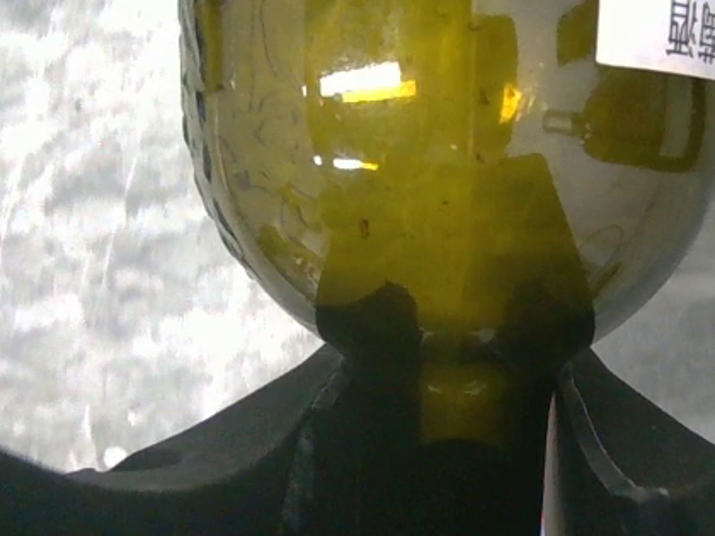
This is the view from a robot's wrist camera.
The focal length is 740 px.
Query: Check whether the distance from the camera to the surface at [455, 310] exceeds 15 cm. Yes or no?
Result: no
Query: Check whether the distance from the camera to the surface at [363, 136] exceeds 4 cm. Yes or no?
Result: yes
Query: Check whether the distance from the camera to the surface at [506, 133] exceeds 5 cm. Yes or no?
Result: yes
Query: Check whether the distance from the camera to the surface at [574, 461] exceeds 4.3 cm. Yes or no?
Result: yes
